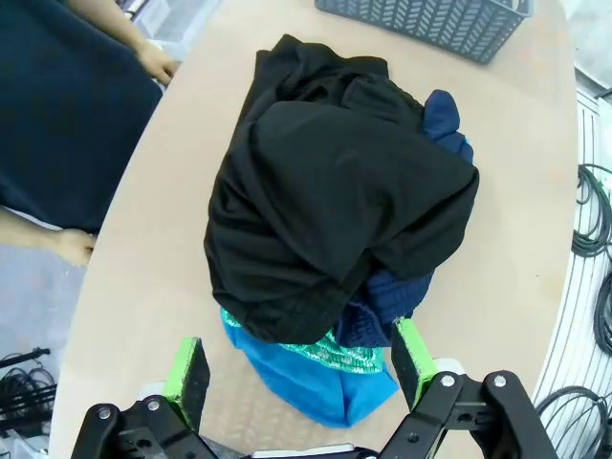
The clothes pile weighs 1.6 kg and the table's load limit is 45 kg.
Q1. The black garment at <335, 191> closer than 90 millimeters to the lens?
A1. No

Q2. Is the spot at <240, 369> nearer to the camera than the spot at <278, 317>, or the other way round?
A2. spot at <278, 317>

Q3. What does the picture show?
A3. A two-fingered gripper with green-edged tips is over a light tan table holding a pile of black, navy and bright blue clothes, with a basket at the far edge and a person standing to the left.

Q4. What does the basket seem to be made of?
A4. gray plastic

Q5. If you stretched a string from the black garment at <335, 191> straight to the spot at <15, 165>, how long would it be? [mm] Just the number.
A5. 401

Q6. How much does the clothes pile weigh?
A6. 1.6 kg

Q7. Say the depth of the spot at <340, 415>. [mm] Just the number.
A7. 328

